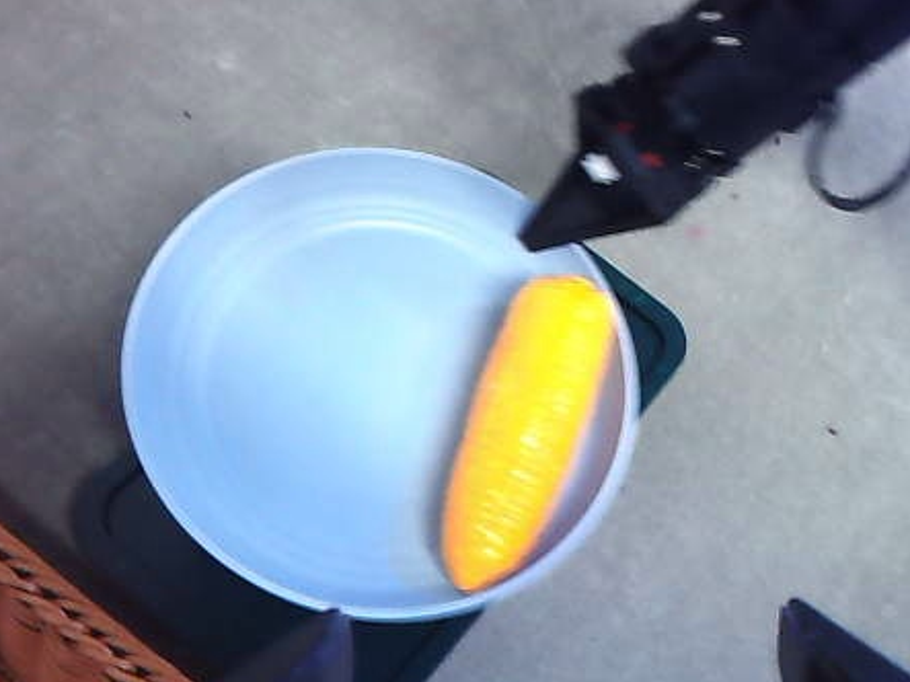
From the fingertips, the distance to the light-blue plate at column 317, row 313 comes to 13.4 in.
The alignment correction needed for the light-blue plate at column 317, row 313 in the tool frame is 4.6 in to the left and 1.6 in down.
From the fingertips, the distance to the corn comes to 11.2 in.
